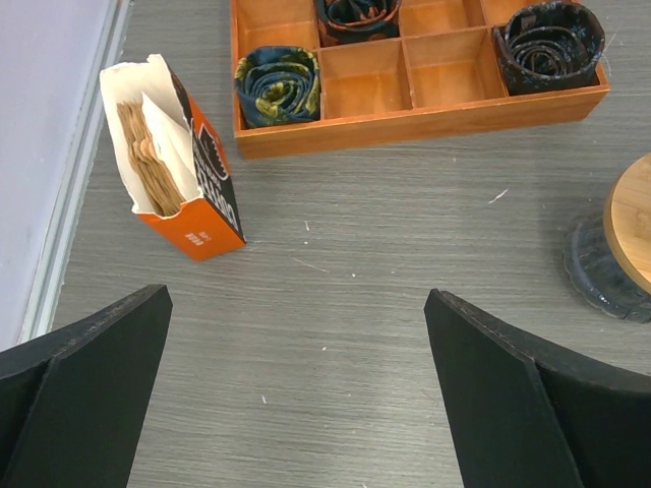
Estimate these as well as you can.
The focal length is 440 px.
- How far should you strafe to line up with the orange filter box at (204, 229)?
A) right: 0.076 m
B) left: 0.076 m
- B) left: 0.076 m
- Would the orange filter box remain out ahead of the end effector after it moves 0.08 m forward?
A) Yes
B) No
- A) Yes
